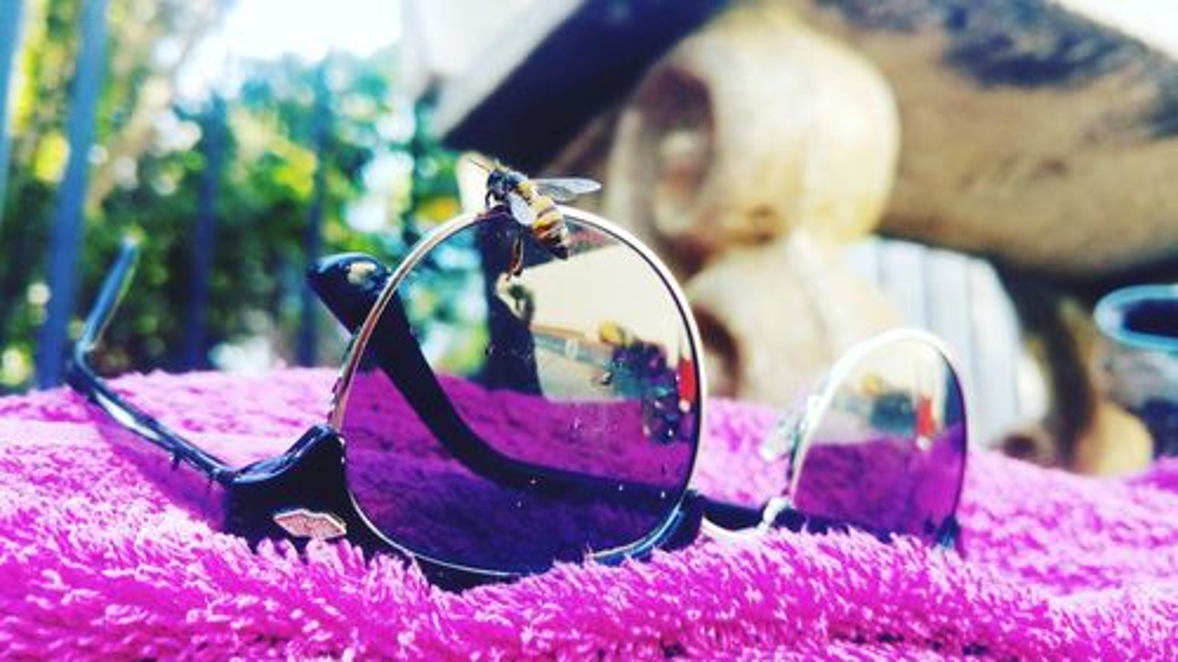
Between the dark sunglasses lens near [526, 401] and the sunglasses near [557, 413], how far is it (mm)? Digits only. 6
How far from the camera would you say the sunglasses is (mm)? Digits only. 275
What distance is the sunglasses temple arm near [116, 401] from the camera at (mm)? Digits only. 291
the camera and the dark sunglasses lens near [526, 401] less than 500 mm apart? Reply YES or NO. YES
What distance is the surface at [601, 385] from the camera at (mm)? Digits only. 276
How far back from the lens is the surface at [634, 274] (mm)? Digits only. 282
